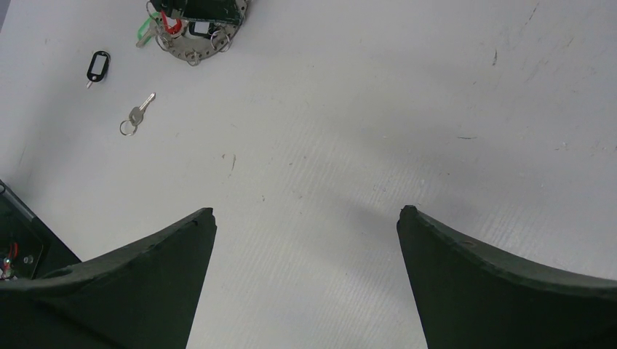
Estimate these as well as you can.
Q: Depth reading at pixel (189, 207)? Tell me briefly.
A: Around 14.5 inches.
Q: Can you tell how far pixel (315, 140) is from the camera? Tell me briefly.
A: It's roughly 12.2 inches from the lens.
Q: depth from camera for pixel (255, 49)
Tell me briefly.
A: Maybe 13.8 inches.
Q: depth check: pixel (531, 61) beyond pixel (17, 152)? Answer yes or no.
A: No
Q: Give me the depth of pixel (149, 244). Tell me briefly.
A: Estimated at 3.8 inches.
